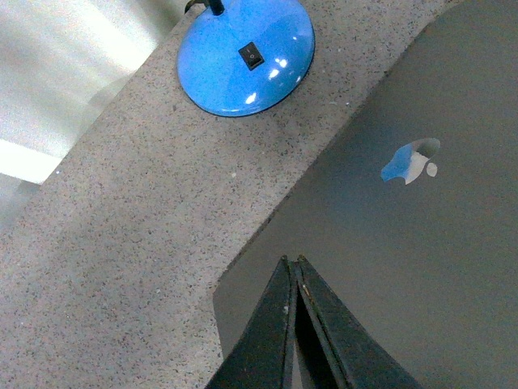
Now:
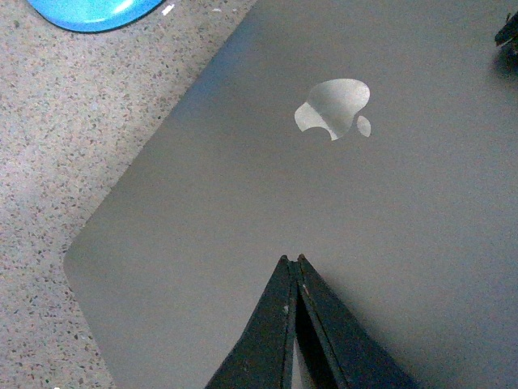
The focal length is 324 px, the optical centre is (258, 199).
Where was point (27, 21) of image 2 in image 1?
[182, 106]
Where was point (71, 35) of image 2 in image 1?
[215, 118]
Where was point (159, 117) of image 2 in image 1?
[286, 187]
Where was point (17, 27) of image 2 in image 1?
[175, 110]
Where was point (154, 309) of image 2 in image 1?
hidden
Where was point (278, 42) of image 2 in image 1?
[385, 134]
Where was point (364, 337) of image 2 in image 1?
on the gripper
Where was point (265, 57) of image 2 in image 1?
[375, 146]
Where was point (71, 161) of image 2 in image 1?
[215, 217]
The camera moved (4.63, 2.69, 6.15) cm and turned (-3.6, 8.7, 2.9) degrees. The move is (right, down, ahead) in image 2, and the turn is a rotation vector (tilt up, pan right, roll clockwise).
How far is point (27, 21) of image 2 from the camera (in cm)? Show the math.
In image 1: (182, 106)
Lens distortion: small
With the camera's turn undone = (182, 106) rotated by (3.6, -8.7, -2.9) degrees = (120, 84)
Disparity in x = 120 - 27 = 93 px
Pixels from centre = 120 - 258 = -138 px
Depth = (focal length * move right - pixels from centre * move ahead) / disparity = (324 * 4.63 - (-138) * 6.15) / 93 = (1500.12 - (-848.7)) / 93 = 2348.82 / 93 = 25.3 cm
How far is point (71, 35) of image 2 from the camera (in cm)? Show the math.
In image 1: (215, 118)
Lens distortion: small
With the camera's turn undone = (215, 118) rotated by (3.6, -8.7, -2.9) degrees = (157, 97)
Disparity in x = 157 - 71 = 86 px
Pixels from centre = 157 - 258 = -101 px
Depth = (focal length * move right - pixels from centre * move ahead) / disparity = (324 * 4.63 - (-101) * 6.15) / 86 = (1500.12 - (-621.15)) / 86 = 2121.27 / 86 = 24.7 cm
